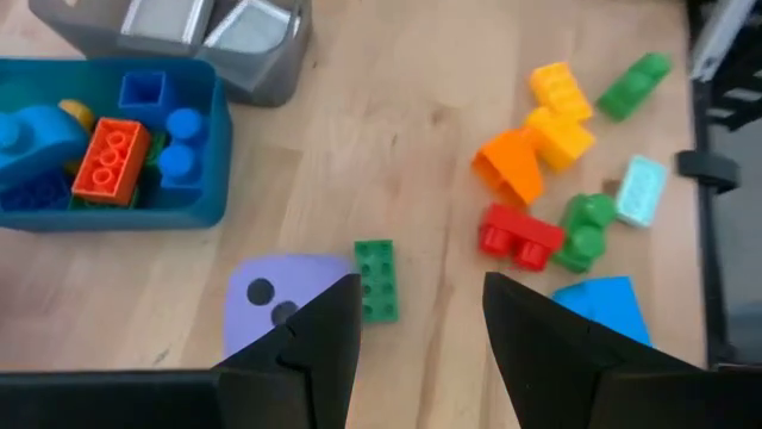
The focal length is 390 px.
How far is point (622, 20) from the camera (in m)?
0.423
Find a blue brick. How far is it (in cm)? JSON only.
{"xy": [638, 196], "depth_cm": 34.4}
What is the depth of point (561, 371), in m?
0.067
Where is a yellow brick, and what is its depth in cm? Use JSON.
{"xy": [554, 85], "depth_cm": 36.4}
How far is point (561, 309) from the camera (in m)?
0.080
